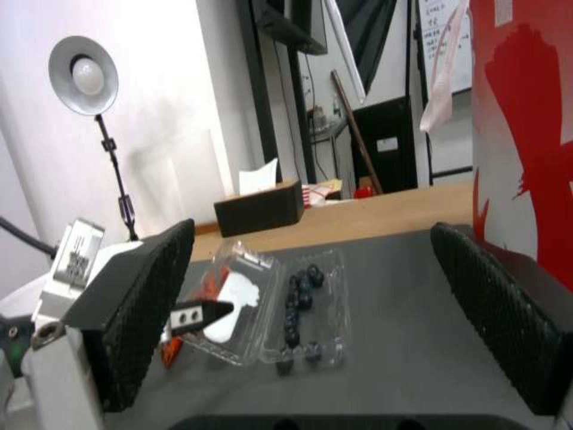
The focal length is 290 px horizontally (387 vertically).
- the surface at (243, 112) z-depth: 39 in
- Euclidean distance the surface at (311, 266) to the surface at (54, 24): 42 in
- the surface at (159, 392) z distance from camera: 14 in
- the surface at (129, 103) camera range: 37 in
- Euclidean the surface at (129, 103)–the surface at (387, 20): 40 in
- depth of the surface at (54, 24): 37 in
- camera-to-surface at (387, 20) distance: 47 in
